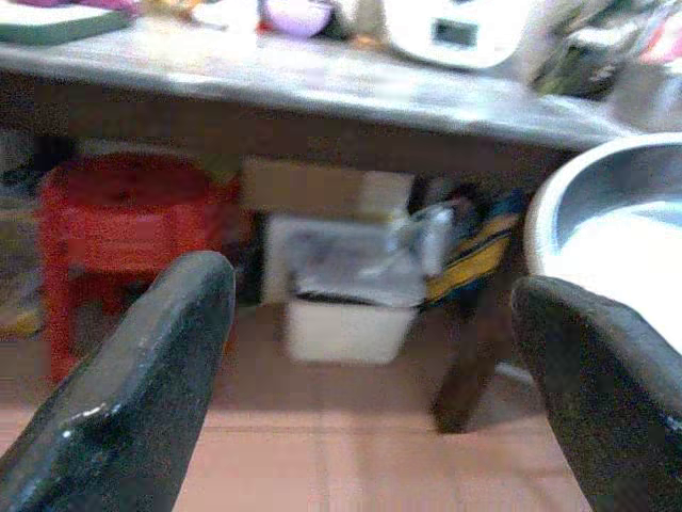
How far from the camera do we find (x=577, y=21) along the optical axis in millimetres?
971

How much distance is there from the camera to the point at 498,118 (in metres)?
0.57

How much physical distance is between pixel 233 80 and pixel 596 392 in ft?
1.64

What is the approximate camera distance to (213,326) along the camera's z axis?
8.5 centimetres

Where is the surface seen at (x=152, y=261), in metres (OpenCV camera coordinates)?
(-0.337, 0.010, 0.752)

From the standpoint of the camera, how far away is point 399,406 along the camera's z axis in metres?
0.98

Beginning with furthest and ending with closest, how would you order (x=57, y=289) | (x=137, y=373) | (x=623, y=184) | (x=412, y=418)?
(x=412, y=418) > (x=57, y=289) > (x=623, y=184) > (x=137, y=373)

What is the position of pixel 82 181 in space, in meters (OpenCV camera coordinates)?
(-0.485, -0.138, 0.788)

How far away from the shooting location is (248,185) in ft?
3.30

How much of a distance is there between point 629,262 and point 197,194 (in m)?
0.74

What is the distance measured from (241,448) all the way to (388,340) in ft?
1.30

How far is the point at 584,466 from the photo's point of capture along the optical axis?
75mm

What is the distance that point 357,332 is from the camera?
984mm

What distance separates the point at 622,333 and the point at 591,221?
151 mm

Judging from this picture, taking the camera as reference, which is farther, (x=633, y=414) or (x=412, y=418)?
(x=412, y=418)

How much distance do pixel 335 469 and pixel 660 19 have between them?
106.9 cm

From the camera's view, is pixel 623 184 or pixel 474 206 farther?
pixel 474 206

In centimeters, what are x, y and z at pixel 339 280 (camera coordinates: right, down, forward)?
(-1.1, 5.2, 93.8)

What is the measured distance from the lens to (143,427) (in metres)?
0.06

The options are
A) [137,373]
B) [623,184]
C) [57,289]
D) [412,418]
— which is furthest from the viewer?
[412,418]

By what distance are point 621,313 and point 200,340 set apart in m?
0.07

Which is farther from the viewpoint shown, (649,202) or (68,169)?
(68,169)

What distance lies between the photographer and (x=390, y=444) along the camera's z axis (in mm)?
905
